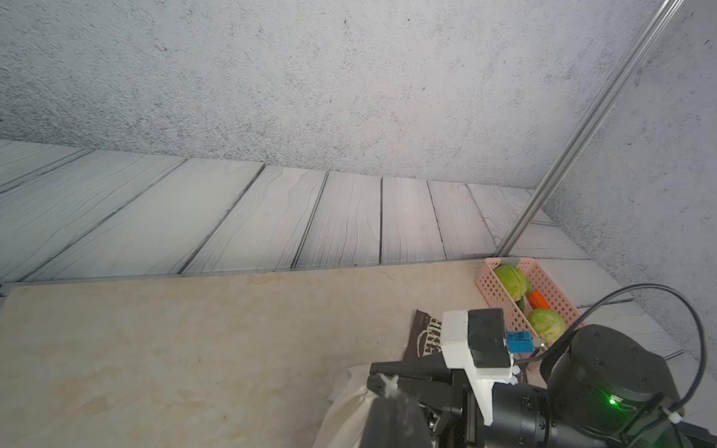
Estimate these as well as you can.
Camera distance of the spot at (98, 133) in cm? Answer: 49.9
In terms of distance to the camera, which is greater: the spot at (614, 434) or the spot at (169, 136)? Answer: spot at (169, 136)
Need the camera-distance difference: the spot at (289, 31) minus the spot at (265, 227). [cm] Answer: -16.4
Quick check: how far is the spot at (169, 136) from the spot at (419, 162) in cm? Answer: 48.8
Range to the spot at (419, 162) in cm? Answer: 72.4
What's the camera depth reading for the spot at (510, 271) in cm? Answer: 80.6
